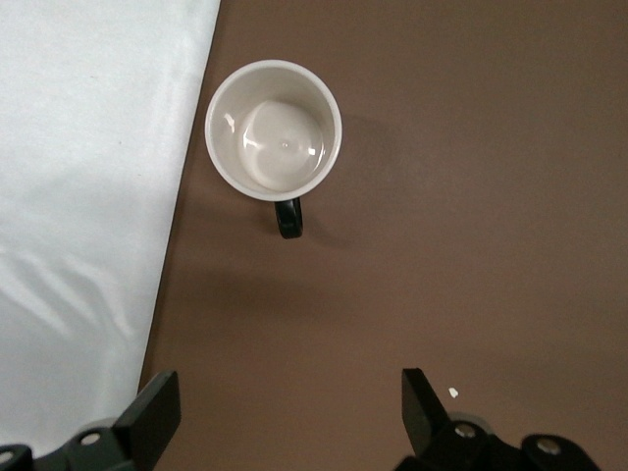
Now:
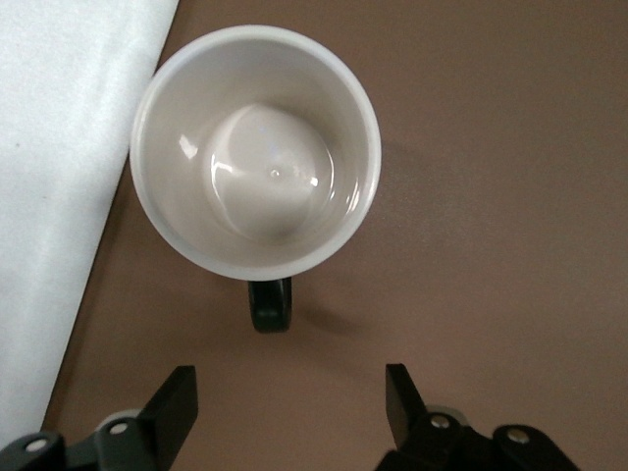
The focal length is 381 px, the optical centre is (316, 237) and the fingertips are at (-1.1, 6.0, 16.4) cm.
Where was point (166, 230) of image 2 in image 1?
[223, 171]
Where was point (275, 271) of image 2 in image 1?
[288, 193]
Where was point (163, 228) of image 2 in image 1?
[222, 170]
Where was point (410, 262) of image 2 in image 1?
[380, 196]
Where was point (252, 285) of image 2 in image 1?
[276, 205]
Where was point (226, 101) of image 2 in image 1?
[251, 100]
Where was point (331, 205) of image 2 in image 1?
[322, 162]
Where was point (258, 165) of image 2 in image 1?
[273, 140]
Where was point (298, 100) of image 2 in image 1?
[295, 97]
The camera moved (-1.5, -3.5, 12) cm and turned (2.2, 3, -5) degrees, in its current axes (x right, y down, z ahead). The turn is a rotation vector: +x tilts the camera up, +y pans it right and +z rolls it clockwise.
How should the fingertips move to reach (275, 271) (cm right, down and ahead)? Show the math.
Same point in image 1: (288, 193)
Lens distortion: small
Corrected for the turn = (288, 193) rotated by (-2.2, -3, 5) degrees = (271, 204)
Disparity in y = 204 - 271 = -67 px
Pixels from centre = 204 - 237 = -33 px
Depth = (focal length · move down - pixels from centre · move ahead) / disparity = (381 · (-3.5) - (-33) · 12) / (-67) = (-1333.5 - (-396)) / (-67) = -937.5 / (-67) = 14.0 cm
Right of the camera = (x - centre x) · depth / focal length = (275 - 316) · 14.0 / 381 = -1.5 cm
Down from the camera = (y - centre y) · depth / focal length = (271 - 237) · 14.0 / 381 = 1.2 cm
From the fingertips = (right, down, depth) - fingertips = (-1.5, 1.2, 14.0) - (-1.1, 6.0, 16.4) = (-0.4, -4.8, -2.4) cm
Would closing now pinch that exact spot? no
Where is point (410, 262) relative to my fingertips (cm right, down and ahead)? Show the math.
Same point in image 1: (380, 196)
Lens distortion: small
Corrected for the turn = (380, 196) rotated by (-2.2, -3, 5) degrees = (362, 216)
Disparity in x = 362 - 410 = -48 px
Pixels from centre = 362 - 316 = 46 px
Depth = (focal length · move right - pixels from centre · move ahead) / disparity = (381 · (-1.5) - 46 · 12) / (-48) = (-571.5 - 552) / (-48) = -1123.5 / (-48) = 23.4 cm
Right of the camera = (x - centre x) · depth / focal length = (410 - 316) · 23.4 / 381 = 5.8 cm
Down from the camera = (y - centre y) · depth / focal length = (262 - 237) · 23.4 / 381 = 1.5 cm
From the fingertips = (right, down, depth) - fingertips = (5.8, 1.5, 23.4) - (-1.1, 6.0, 16.4) = (6.9, -4.5, 7.0) cm
Would closing now pinch that exact spot? no
